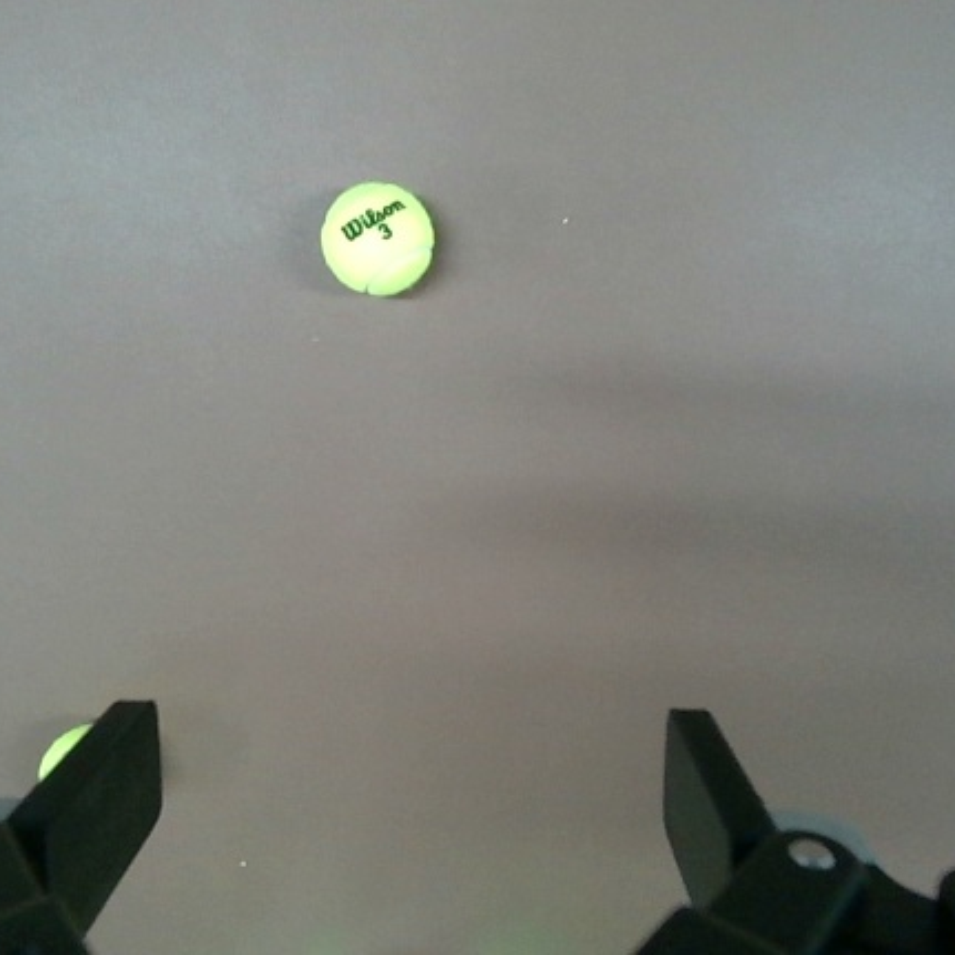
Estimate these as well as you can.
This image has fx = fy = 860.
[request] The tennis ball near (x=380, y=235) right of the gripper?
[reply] Nope
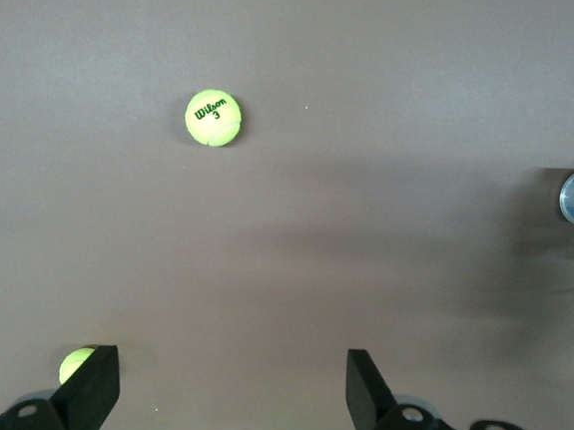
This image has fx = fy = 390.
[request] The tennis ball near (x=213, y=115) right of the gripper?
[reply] Nope
